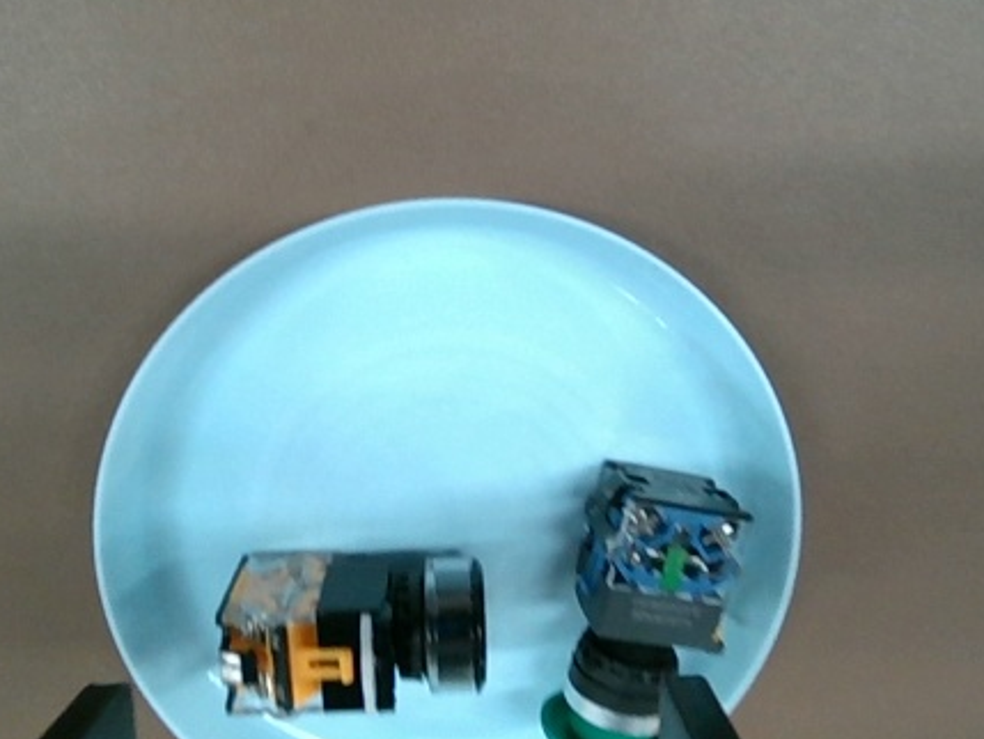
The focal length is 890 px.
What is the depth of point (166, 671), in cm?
24.5
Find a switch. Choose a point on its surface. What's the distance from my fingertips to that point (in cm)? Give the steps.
Where the fingertips would meet: pixel (403, 697), depth ~ 16.4 cm
Switch: pixel (349, 634), depth ~ 21.9 cm
Ahead = object depth - fingertip depth = 21.9 - 16.4 = 5.5 cm
Right of the fingertips ~ -1.7 cm
Down from the fingertips ~ 0.5 cm
Straight-line distance = sqrt(ahead**2 + right**2 + down**2) = sqrt(5.5**2 + (-1.7)**2 + 0.5**2) = 5.8 cm
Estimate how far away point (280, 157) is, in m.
0.225
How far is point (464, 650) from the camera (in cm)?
22.2
